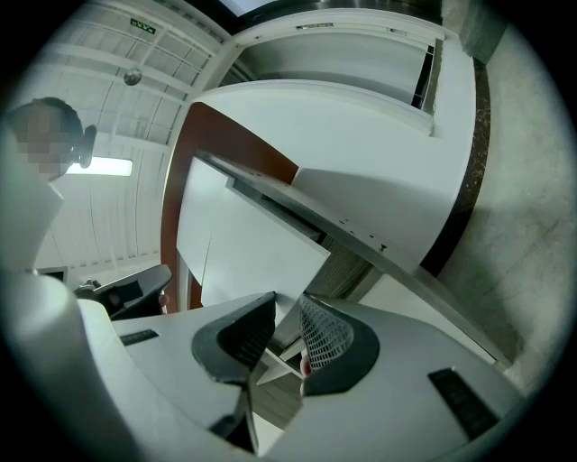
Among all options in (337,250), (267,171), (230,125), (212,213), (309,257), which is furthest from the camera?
(267,171)

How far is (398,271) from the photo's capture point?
0.314 ft

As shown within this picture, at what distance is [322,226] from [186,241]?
24.3 centimetres

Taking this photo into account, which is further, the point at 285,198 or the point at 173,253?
the point at 173,253

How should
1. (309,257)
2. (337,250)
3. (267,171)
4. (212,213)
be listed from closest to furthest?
(309,257) < (337,250) < (212,213) < (267,171)

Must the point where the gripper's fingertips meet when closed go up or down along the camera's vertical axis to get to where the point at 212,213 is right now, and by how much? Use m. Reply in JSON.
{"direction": "up", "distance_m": 0.071}

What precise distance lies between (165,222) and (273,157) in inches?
13.34

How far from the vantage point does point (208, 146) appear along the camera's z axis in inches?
8.99

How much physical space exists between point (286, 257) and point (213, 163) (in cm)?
19.0

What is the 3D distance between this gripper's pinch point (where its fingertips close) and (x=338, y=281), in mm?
68

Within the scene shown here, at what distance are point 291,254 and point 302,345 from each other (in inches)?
5.76

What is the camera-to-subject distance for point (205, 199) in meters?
0.180

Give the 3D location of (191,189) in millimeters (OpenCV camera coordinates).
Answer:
(-163, -62, 199)

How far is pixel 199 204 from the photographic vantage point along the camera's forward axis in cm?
18.8

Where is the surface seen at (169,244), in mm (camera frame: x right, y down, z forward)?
(-279, 41, 261)

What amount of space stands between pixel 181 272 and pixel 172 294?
0.124m

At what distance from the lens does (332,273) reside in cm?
13.7

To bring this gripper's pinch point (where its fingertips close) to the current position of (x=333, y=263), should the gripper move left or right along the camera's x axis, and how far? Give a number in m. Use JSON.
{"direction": "right", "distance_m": 0.054}

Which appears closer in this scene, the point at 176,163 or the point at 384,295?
the point at 384,295

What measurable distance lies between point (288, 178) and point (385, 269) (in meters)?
0.473

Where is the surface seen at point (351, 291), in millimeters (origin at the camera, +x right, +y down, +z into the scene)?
(64, 66, 122)

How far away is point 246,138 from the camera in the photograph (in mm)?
285

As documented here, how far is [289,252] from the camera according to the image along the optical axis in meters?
0.107

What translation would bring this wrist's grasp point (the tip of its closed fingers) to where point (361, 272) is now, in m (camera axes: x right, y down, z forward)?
(0.081, -0.007, 0.018)

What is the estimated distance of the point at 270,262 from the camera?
113 millimetres

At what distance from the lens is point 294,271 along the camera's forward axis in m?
0.106

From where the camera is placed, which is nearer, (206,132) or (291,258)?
(291,258)
